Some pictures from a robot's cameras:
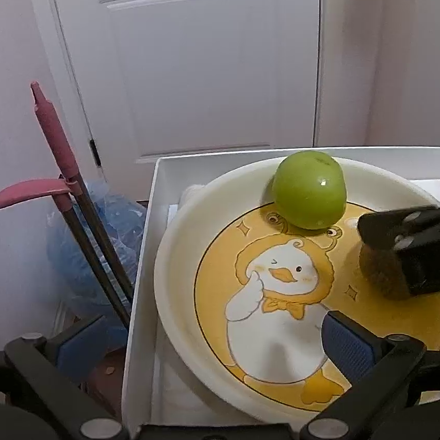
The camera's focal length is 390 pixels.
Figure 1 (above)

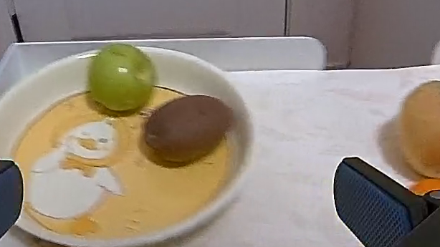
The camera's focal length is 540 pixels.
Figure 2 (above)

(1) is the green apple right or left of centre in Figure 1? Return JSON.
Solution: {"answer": "right"}
